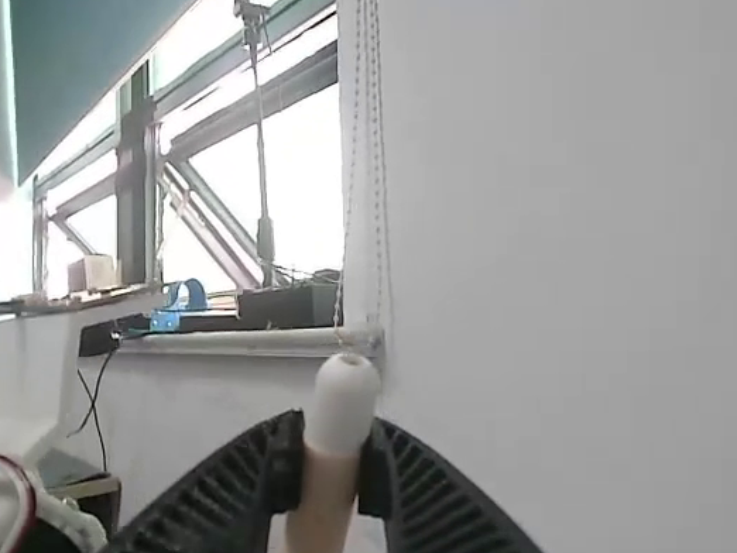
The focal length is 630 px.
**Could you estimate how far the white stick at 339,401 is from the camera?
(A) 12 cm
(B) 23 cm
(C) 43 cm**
A

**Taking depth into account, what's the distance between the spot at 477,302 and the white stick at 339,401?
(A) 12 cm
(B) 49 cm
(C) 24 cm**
B

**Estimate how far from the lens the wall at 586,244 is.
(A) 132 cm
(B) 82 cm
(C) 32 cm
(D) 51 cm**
D

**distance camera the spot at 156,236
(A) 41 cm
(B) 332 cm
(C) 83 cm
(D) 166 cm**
D

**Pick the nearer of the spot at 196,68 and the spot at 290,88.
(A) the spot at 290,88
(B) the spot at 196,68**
A

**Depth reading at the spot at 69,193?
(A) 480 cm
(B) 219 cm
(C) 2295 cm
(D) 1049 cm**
B

